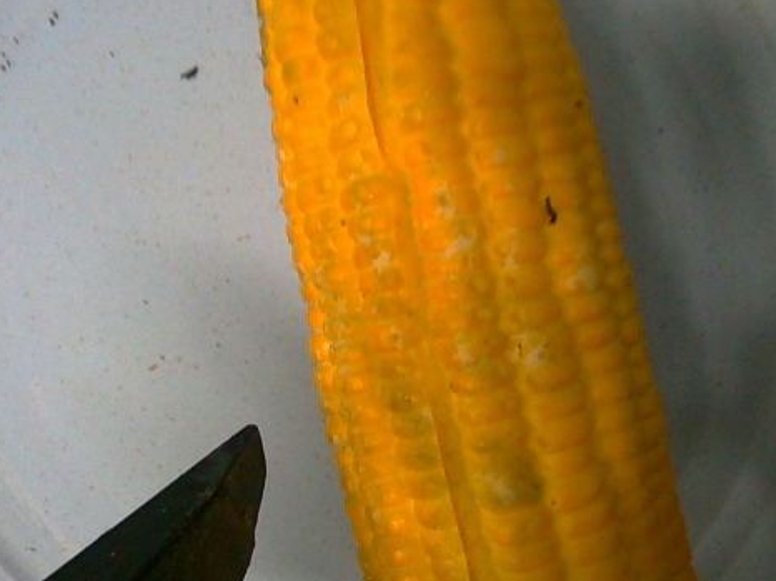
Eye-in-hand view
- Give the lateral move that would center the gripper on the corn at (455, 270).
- Best guess: 0.4 in to the left.
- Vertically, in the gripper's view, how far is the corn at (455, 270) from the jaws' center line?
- Nudge it 1.3 in up.
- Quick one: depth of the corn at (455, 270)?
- About 3.2 in from the camera.
